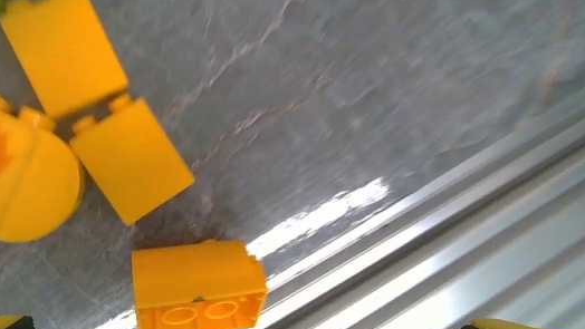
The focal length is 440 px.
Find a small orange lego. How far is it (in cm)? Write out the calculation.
Pixel: (203, 288)
Endpoints: (135, 298), (264, 280)
Size in the image = sqrt((264 - 135)**2 + (298 - 280)**2) = 130 px
True size ~ 4.6 cm
Distance = focal length * true size / size in the image = 440 * 4.6 / 130 = 15.6 cm
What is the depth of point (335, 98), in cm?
20.0
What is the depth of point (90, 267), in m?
0.179
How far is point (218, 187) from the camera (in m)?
0.189
